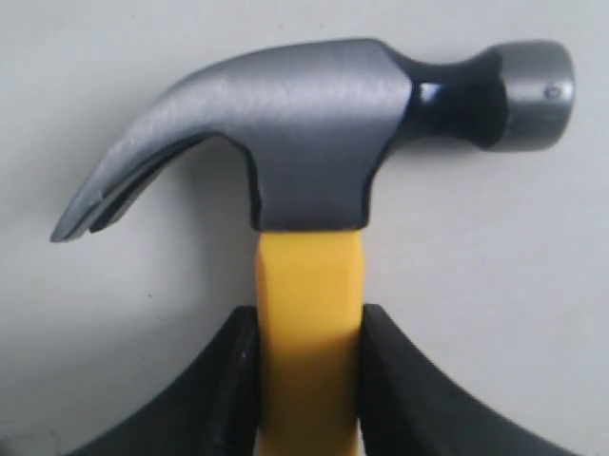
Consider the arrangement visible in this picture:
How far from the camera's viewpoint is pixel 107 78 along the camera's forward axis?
0.134 m

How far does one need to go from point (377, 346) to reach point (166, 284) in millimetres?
72

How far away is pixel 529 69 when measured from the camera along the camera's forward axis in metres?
0.088

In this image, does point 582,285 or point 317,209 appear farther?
point 582,285

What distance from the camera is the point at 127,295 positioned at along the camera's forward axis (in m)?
0.142

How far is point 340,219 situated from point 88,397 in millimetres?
108

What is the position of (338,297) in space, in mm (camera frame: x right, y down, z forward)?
(7, 18, 96)

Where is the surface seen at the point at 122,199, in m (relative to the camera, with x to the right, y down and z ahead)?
(-0.041, -0.002, 0.107)

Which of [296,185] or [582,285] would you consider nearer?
[296,185]

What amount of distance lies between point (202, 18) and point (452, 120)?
7.6 centimetres

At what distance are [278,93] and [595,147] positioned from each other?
8.7cm

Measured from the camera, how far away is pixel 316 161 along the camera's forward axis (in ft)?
0.293

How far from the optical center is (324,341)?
0.318 feet

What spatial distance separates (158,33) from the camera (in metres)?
0.131

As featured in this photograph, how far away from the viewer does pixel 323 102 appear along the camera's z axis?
8.6 centimetres

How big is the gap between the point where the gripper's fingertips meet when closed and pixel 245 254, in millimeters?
29

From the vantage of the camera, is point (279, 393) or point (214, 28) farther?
point (214, 28)

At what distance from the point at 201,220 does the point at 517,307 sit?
0.300 ft

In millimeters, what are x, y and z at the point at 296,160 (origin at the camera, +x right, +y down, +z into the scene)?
(-1, -9, 89)

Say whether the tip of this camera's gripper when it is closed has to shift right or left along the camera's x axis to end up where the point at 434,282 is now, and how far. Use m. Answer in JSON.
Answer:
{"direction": "right", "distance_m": 0.037}

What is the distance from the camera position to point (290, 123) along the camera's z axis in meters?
0.087

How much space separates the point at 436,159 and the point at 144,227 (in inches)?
3.38

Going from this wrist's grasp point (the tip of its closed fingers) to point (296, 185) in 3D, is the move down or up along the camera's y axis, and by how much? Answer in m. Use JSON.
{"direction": "up", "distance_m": 0.037}

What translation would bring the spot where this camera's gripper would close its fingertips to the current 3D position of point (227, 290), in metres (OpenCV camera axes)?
(-0.022, -0.008, 0.018)

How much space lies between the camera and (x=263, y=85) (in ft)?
0.283
